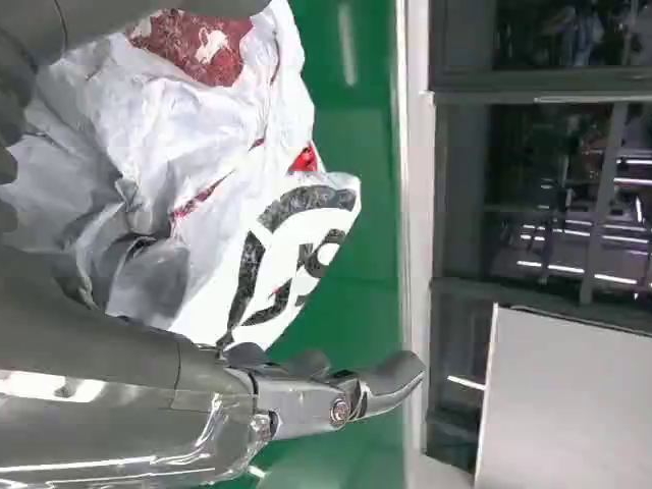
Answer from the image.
- Along the viewing direction, how far away is pixel (449, 403)?
- about 3.16 m
- Is it more than 1 m from the camera to pixel (501, 281)?
- yes
- Who's farther from the camera here, pixel (435, 215) or pixel (504, 28)?
- pixel (435, 215)
- Range to pixel (451, 223)?
- about 2.83 m
- How far back from the lens is pixel (556, 422)?
- about 2.68 m
- Tell me how far into the scene pixel (450, 22) sits, measured from the camera.
- about 2.44 m
